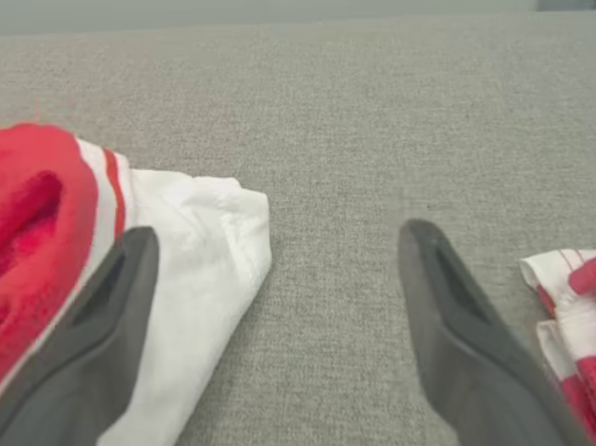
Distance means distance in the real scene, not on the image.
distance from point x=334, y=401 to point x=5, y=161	0.111 m
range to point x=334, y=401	0.182 m
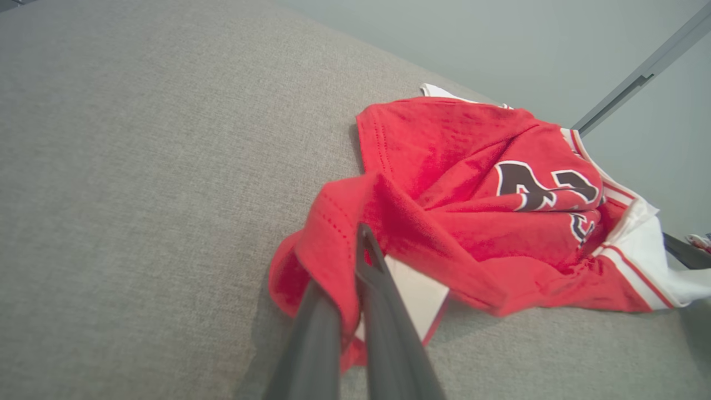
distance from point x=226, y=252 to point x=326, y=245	0.073 m
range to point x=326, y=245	0.076 m
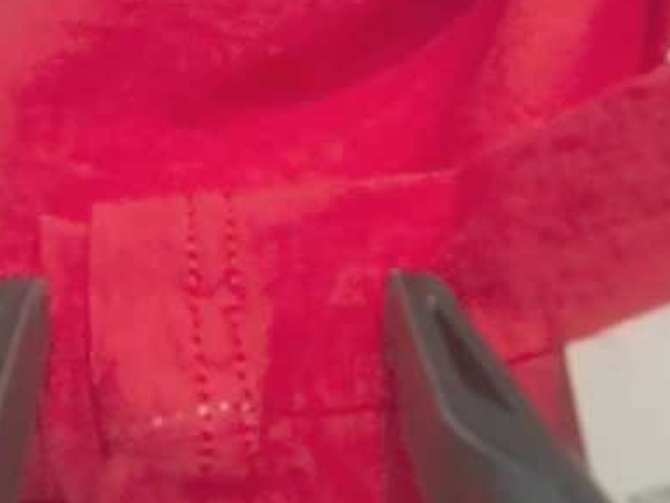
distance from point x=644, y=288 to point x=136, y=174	0.076 m
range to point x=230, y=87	0.140 m
